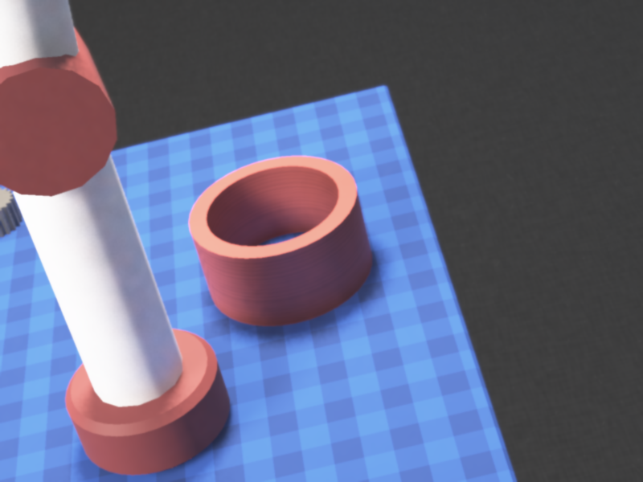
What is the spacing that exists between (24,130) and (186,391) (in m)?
0.169

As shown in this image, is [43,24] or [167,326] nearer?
[43,24]

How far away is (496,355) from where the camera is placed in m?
1.846

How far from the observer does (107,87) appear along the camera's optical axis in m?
2.703

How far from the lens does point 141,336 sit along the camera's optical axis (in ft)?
2.137

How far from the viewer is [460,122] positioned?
2.333 metres

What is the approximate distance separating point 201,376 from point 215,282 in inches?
3.60

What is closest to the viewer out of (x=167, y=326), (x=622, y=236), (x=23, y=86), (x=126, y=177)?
(x=23, y=86)

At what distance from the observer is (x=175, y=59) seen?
2.740 meters

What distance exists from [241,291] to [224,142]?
0.202 metres

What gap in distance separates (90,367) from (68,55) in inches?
6.55

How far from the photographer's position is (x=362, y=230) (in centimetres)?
76.4

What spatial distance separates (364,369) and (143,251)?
0.452ft

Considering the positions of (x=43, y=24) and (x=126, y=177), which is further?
(x=126, y=177)

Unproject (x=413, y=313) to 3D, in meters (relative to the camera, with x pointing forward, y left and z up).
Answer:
(0.738, -0.050, -0.039)

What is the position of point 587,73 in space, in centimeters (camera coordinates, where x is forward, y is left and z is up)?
(237.6, -46.1, 29.1)

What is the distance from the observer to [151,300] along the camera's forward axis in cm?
65.2

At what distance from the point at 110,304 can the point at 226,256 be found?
11.1 centimetres

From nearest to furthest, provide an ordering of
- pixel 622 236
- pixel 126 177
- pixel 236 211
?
pixel 236 211 < pixel 126 177 < pixel 622 236

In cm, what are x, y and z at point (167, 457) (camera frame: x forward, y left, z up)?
(67.1, 7.5, -10.6)

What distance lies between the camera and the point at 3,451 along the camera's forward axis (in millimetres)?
717

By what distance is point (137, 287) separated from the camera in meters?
0.640

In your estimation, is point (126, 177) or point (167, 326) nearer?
point (167, 326)
